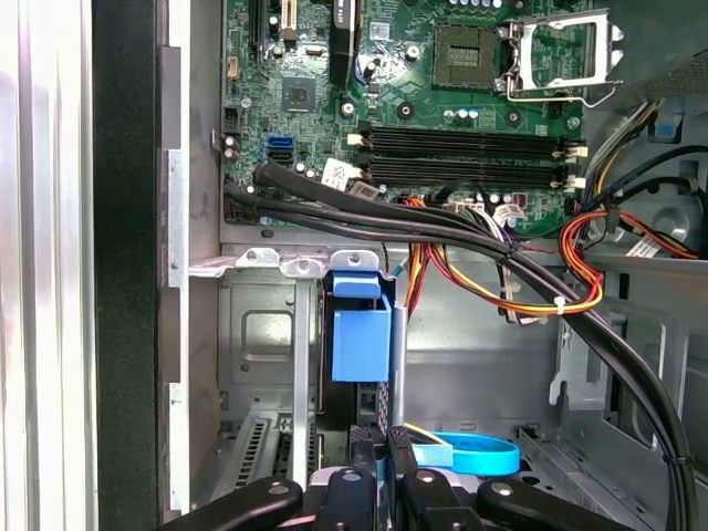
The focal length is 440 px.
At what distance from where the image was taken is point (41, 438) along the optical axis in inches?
12.22

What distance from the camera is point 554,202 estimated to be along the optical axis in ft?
1.007

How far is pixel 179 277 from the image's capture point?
14.3 centimetres

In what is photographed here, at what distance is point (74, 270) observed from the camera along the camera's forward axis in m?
0.301

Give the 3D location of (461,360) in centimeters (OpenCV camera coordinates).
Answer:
(8.1, 6.7, 32.7)

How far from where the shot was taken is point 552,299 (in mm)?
232

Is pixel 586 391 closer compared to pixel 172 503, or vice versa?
pixel 172 503

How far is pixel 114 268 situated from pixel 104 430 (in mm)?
52

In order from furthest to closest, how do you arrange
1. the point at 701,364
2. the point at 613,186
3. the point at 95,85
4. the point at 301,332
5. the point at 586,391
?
the point at 613,186 → the point at 586,391 → the point at 701,364 → the point at 301,332 → the point at 95,85

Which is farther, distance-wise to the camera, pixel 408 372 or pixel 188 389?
pixel 408 372

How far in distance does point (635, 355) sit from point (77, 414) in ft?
1.164

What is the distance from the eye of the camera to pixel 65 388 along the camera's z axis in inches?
12.12

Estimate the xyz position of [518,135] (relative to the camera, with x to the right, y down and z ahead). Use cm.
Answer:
(11.2, -9.2, 29.6)

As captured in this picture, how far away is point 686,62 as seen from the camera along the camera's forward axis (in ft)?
0.759

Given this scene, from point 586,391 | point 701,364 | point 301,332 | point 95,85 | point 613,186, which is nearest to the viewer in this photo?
point 95,85

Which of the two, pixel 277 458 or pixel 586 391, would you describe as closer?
pixel 277 458

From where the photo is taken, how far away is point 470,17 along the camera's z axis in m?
0.291

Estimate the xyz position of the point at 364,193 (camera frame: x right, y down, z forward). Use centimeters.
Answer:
(0.5, -4.1, 23.3)

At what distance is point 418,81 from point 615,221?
0.154m

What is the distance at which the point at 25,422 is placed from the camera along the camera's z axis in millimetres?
308

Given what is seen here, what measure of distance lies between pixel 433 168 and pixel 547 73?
10.4cm

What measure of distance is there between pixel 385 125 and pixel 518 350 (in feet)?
0.630
